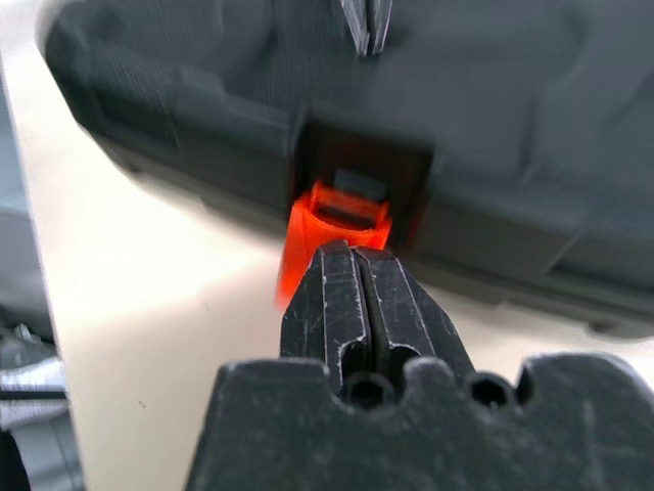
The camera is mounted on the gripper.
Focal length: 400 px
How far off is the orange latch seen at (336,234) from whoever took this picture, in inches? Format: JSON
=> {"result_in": 4.2}
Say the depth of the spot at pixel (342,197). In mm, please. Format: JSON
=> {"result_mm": 107}
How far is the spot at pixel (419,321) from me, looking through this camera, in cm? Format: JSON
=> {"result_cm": 6.6}
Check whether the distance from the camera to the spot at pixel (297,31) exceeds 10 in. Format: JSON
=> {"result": false}
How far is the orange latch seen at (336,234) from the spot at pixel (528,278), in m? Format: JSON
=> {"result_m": 0.054}
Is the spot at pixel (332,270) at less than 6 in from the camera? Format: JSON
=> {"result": true}
